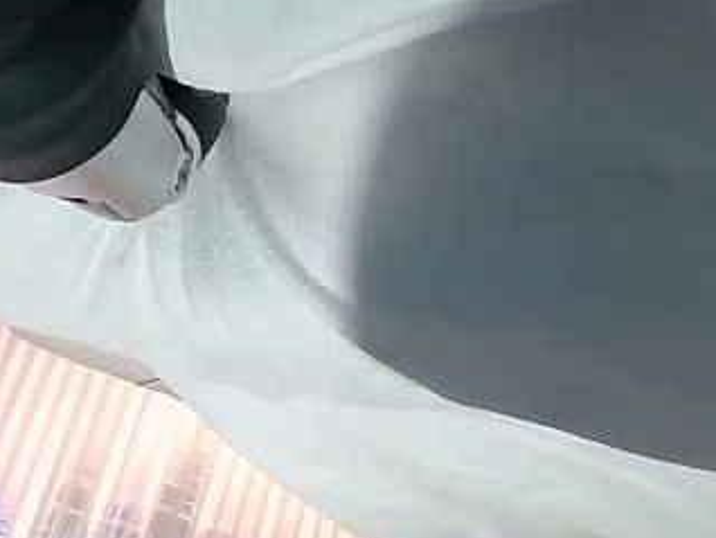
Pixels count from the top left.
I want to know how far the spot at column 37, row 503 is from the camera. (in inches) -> 56.1 inches.
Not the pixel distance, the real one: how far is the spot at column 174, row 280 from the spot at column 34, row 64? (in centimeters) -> 8.3 centimeters.
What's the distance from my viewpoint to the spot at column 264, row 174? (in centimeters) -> 11.5 centimeters.
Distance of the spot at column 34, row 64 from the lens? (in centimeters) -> 5.7 centimeters.
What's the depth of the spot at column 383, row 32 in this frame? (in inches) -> 3.1 inches.
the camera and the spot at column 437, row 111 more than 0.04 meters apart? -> Yes.
